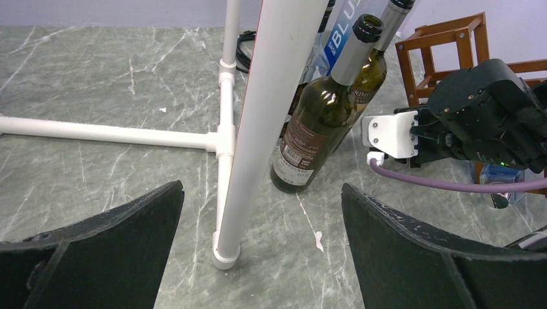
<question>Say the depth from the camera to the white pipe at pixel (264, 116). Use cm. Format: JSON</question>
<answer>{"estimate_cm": 14.6}</answer>
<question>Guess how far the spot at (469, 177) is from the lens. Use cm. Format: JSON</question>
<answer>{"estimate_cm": 60.4}</answer>
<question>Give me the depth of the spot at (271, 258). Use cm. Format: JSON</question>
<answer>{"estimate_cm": 40.4}</answer>
